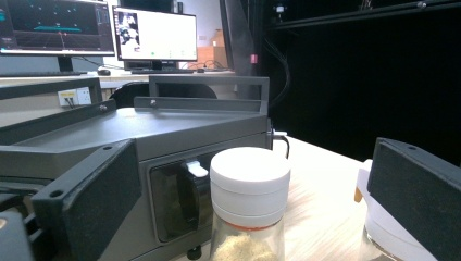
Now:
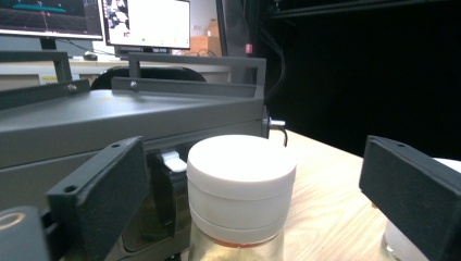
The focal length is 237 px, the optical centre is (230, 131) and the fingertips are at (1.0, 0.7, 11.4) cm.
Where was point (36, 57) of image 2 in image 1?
[74, 84]
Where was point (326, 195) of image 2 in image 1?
[326, 198]
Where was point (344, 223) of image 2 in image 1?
[341, 221]
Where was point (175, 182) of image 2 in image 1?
[198, 185]
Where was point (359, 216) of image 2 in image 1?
[355, 215]
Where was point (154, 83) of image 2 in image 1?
[172, 100]
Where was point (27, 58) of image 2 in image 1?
[68, 86]
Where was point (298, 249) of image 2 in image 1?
[301, 242]
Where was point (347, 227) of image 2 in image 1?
[344, 225]
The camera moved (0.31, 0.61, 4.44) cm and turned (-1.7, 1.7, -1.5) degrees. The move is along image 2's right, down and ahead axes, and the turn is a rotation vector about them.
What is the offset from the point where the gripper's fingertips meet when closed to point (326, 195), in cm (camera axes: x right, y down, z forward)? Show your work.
Match in image 1: (326, 198)
Lens distortion: small
Corrected for the turn = (326, 198) rotated by (1.7, -1.7, 1.5) degrees = (316, 192)
Shift in x = 316 - 326 = -10 px
Pixels from centre = 316 - 230 = 86 px
Depth = (focal length · move right - pixels from centre · move ahead) / shift = (237 · 0.31 - 86 · 4.44) / (-10) = (73.47 - 381.84) / (-10) = -308.37 / (-10) = 30.8 cm
Right of the camera = (x - centre x) · depth / focal length = (326 - 230) · 30.8 / 237 = 12.5 cm
Down from the camera = (y - centre y) · depth / focal length = (195 - 131) · 30.8 / 237 = 8.3 cm
Offset = (right, down, depth) - fingertips = (12.5, 8.3, 30.8) - (1.0, 0.7, 11.4) = (11.5, 7.6, 19.4) cm
Would the fingertips close on that exact spot? no
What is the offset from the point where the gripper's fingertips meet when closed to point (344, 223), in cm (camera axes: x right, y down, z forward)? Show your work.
Match in image 1: (341, 221)
Lens distortion: small
Corrected for the turn = (341, 221) rotated by (1.7, -1.7, 1.5) degrees = (329, 215)
Shift in x = 329 - 344 = -15 px
Pixels from centre = 329 - 230 = 99 px
Depth = (focal length · move right - pixels from centre · move ahead) / shift = (237 · 0.31 - 99 · 4.44) / (-15) = (73.47 - 439.56) / (-15) = -366.09 / (-15) = 24.4 cm
Right of the camera = (x - centre x) · depth / focal length = (344 - 230) · 24.4 / 237 = 11.7 cm
Down from the camera = (y - centre y) · depth / focal length = (223 - 131) · 24.4 / 237 = 9.5 cm
Offset = (right, down, depth) - fingertips = (11.7, 9.5, 24.4) - (1.0, 0.7, 11.4) = (10.7, 8.8, 13.0) cm
Would the fingertips close on that exact spot? no
